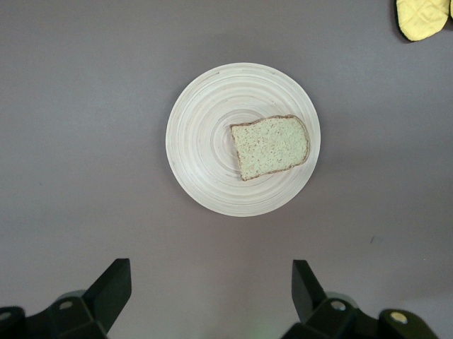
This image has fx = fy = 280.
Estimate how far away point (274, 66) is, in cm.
54.6
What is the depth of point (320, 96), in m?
0.559
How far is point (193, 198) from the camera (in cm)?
56.7
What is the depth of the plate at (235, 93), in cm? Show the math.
Physical size ≈ 30.2 cm
Edges: (224, 214), (261, 65)
Apparent size = sqrt((261 - 224)^2 + (214 - 65)^2) = 154 px
Depth = focal length * physical size / apparent size = 280 * 30.2 / 154 = 54.9 cm
